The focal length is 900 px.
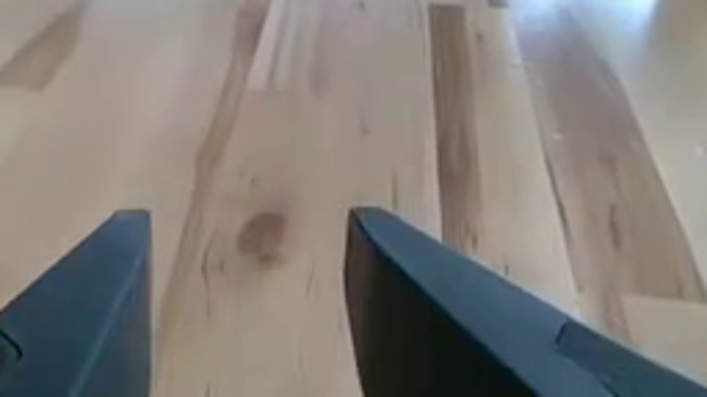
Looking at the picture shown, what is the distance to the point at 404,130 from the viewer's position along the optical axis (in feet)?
1.317

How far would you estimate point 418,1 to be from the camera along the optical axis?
1.682ft

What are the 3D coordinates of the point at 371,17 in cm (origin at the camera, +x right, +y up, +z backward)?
(0.8, 9.9, -49.2)

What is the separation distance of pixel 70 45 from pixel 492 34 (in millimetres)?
221

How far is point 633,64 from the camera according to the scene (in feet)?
1.536

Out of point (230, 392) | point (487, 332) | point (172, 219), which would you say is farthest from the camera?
point (172, 219)

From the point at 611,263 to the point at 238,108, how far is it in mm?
165

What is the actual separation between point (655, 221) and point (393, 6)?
200 mm

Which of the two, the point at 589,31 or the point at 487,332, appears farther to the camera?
the point at 589,31

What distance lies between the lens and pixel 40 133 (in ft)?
1.227

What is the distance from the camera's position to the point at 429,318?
0.084 metres

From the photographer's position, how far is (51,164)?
14.10 inches

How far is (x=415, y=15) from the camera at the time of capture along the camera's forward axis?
1.637 ft

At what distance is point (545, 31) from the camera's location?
493 millimetres

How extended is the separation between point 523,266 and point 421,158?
0.070 meters

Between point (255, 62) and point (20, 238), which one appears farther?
point (255, 62)

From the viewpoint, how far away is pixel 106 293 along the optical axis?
7.8 centimetres

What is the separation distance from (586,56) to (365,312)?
15.68 inches

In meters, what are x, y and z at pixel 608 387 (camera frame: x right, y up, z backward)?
(0.017, -0.013, -0.071)

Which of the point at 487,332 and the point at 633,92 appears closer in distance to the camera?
the point at 487,332

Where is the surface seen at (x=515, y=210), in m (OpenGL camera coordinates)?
(0.059, -0.004, -0.363)

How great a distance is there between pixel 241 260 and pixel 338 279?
0.035 meters

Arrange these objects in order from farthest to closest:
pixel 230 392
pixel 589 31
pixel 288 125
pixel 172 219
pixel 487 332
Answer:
pixel 589 31, pixel 288 125, pixel 172 219, pixel 230 392, pixel 487 332
